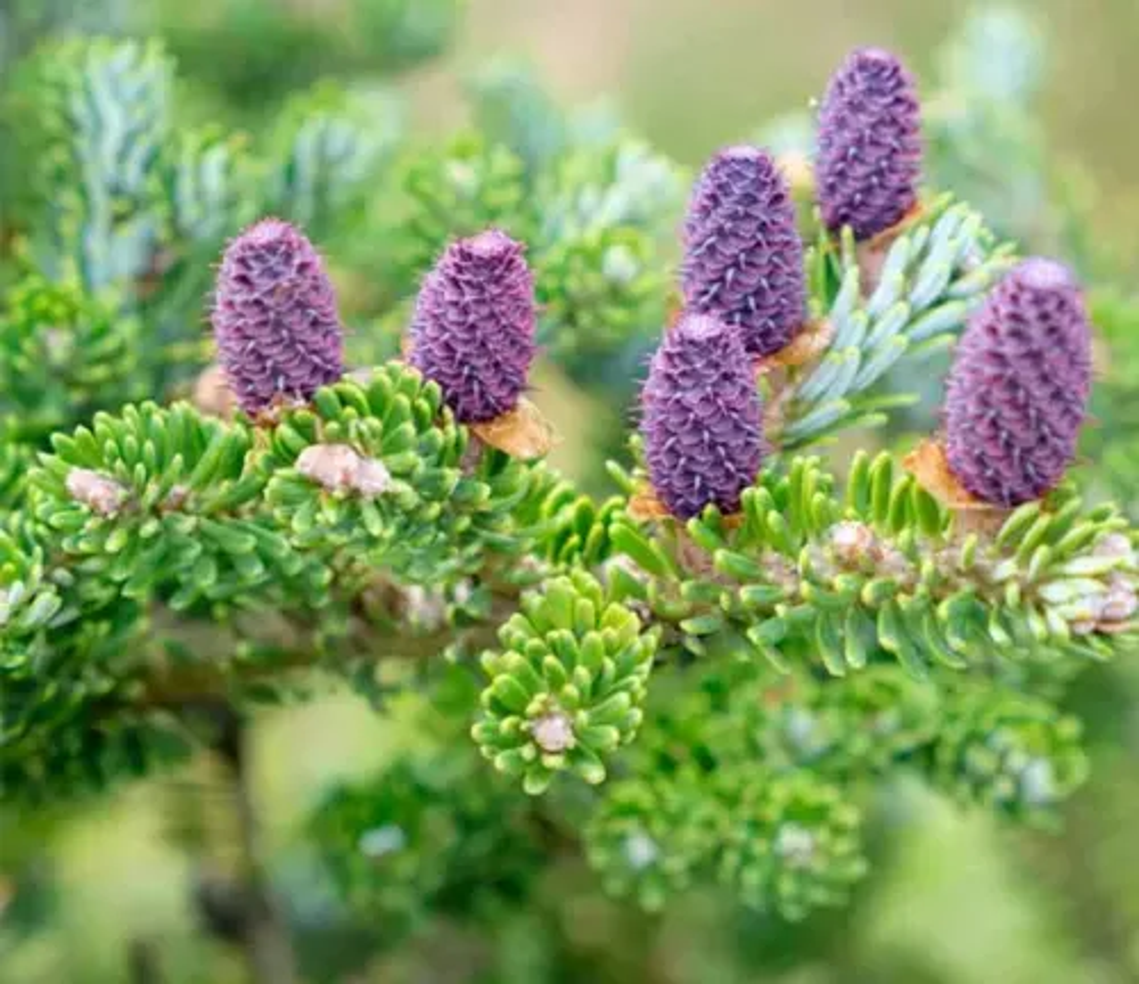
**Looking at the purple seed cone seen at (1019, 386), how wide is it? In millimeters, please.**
Approximately 27 mm.

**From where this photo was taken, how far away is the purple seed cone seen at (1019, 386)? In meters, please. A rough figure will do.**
I'd say 0.50 m.

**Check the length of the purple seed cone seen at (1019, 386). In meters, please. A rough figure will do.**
I'd guess 0.05 m.

